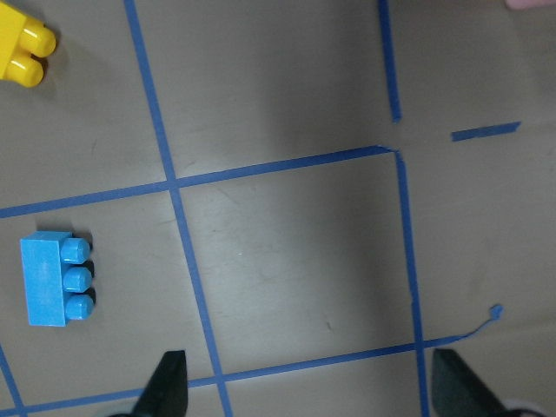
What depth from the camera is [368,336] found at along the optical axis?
475 mm

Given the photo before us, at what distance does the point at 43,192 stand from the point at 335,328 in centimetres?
35.4

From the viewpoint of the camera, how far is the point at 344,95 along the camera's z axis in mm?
407

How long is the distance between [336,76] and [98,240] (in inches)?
12.00

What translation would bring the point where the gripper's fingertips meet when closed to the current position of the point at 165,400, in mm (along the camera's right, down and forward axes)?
(-46, -2, -43)

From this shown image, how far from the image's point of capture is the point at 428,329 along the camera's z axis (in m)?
0.475

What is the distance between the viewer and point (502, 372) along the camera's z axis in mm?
494

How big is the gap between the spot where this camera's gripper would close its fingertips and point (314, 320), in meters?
0.316

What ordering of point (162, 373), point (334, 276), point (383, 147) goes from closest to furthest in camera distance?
point (162, 373), point (383, 147), point (334, 276)

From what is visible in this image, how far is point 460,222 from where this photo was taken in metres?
0.445

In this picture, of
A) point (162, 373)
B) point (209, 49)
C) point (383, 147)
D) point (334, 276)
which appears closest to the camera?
point (162, 373)

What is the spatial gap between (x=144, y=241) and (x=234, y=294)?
0.116 m

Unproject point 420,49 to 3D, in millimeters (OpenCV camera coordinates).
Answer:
(138, -157, 400)

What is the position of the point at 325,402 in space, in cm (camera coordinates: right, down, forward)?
(5.4, 24.0, 49.5)

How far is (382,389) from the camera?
49.3 centimetres

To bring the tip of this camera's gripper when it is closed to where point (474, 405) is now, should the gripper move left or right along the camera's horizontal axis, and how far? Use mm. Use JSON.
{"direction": "right", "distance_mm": 43}

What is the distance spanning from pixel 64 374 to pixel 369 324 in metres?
0.364

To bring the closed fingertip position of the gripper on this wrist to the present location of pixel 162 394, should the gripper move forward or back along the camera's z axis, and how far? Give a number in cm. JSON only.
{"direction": "back", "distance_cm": 4.5}

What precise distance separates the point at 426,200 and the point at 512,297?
0.163m

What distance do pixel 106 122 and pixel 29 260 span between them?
0.159 meters

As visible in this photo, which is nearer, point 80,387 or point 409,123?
point 409,123

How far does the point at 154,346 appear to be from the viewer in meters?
0.467

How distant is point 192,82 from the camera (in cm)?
39.9

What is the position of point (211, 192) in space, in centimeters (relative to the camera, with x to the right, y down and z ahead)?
(-7.5, -1.6, 42.6)

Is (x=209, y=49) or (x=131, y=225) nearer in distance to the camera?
(x=209, y=49)

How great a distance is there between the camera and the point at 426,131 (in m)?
0.419

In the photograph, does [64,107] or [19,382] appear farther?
[19,382]
